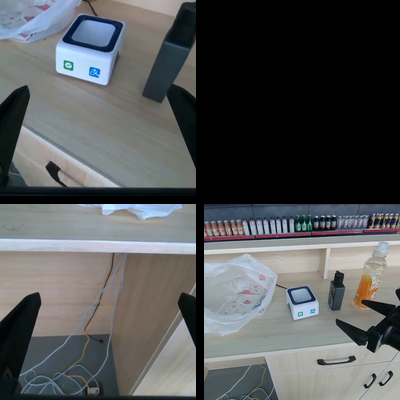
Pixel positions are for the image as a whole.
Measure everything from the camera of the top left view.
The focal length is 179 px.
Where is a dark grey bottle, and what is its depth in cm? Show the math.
Position in the image: (174, 54)
Endpoints: (163, 40), (189, 53)
Span in pixels = sqrt((189 - 163)**2 + (53 - 40)**2) = 29 px
Actual span ~ 3.3 cm
Distance = focal length * actual span / span in pixels = 179 * 3.3 / 29 = 20.4 cm
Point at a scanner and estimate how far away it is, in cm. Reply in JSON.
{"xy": [90, 50], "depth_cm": 27.0}
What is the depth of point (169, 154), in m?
0.228
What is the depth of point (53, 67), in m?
0.336
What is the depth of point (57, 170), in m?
0.283
